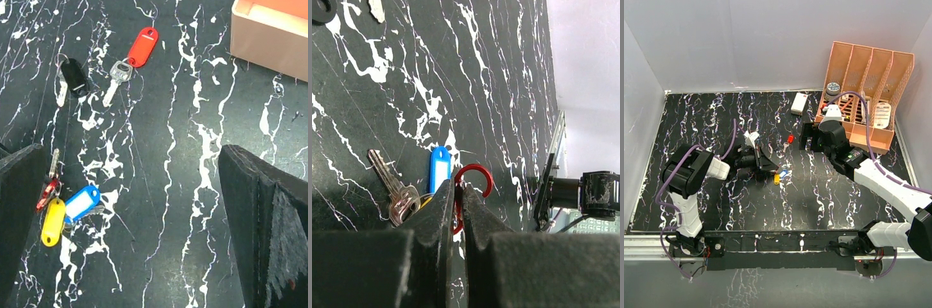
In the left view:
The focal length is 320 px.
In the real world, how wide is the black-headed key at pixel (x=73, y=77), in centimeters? about 2.4 centimeters
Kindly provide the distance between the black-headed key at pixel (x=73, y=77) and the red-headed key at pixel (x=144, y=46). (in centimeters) about 8.6 centimeters
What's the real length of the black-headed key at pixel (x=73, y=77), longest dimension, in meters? about 0.048 meters
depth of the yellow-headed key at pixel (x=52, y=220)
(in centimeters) about 33.2 centimeters
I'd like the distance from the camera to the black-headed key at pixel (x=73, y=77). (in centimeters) about 36.2 centimeters
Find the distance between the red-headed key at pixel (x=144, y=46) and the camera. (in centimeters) about 35.3 centimeters
